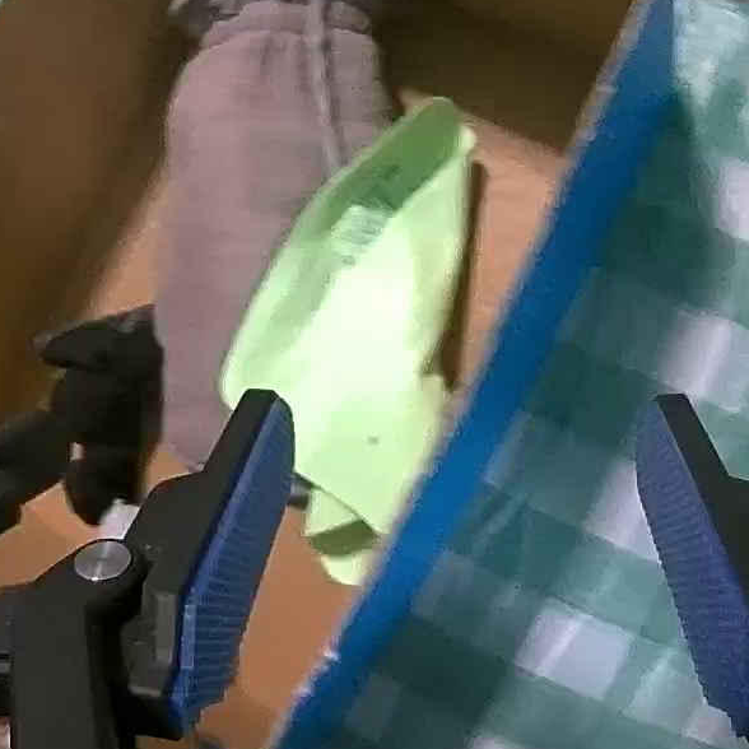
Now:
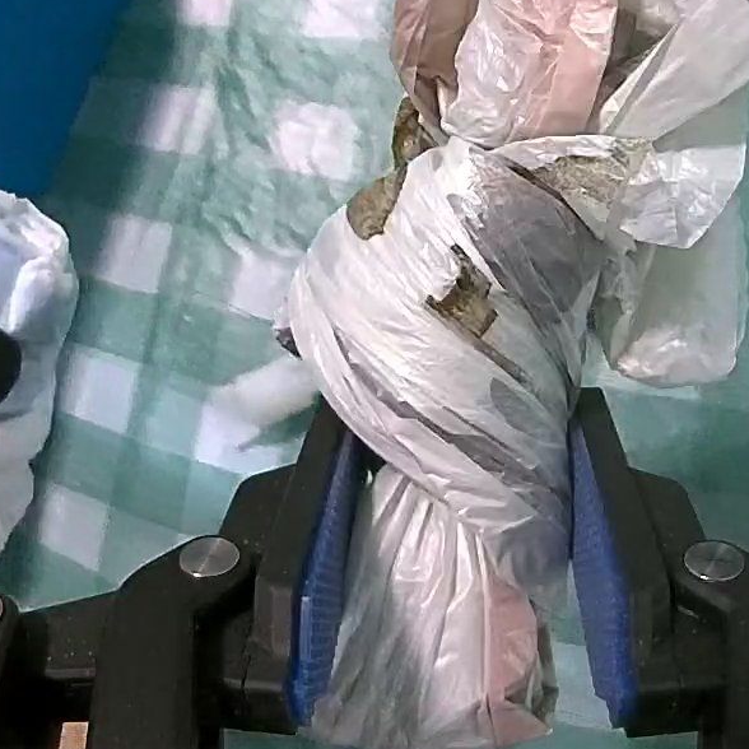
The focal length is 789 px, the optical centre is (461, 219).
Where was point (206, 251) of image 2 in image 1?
hidden
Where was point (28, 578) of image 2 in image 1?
out of view
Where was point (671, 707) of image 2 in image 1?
on the gripper
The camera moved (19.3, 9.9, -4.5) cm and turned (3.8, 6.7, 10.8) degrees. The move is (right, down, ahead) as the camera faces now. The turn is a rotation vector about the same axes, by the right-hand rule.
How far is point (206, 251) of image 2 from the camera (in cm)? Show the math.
Same point in image 1: hidden, so can't triangulate
Depth ≈ 30.6 cm
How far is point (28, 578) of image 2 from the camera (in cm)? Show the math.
Same point in image 1: out of view, so can't triangulate
Depth ≈ 27.8 cm
